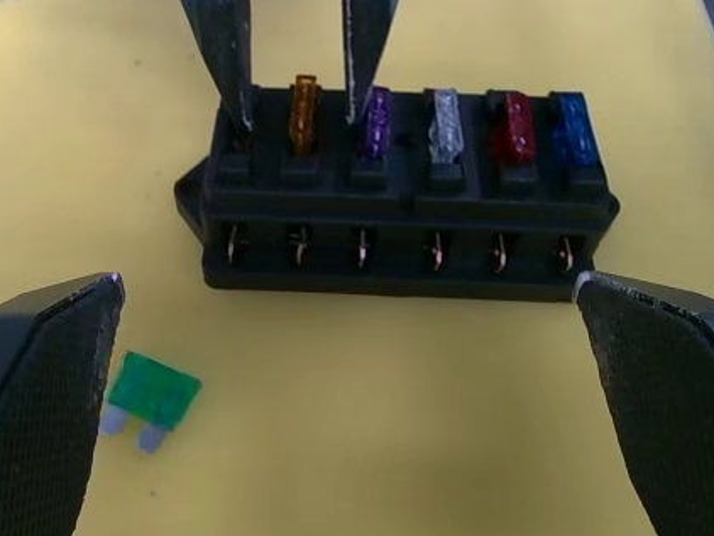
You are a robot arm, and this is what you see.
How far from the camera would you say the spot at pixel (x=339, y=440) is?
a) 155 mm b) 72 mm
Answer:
a) 155 mm
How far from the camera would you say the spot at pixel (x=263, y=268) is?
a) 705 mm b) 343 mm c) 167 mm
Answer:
c) 167 mm
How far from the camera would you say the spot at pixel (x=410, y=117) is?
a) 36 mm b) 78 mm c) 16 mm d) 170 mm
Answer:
d) 170 mm
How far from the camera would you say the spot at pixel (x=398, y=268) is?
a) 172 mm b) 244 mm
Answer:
a) 172 mm
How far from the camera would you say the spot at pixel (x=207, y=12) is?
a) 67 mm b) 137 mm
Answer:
b) 137 mm
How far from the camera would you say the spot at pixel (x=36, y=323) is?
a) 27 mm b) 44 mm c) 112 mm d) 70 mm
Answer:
d) 70 mm
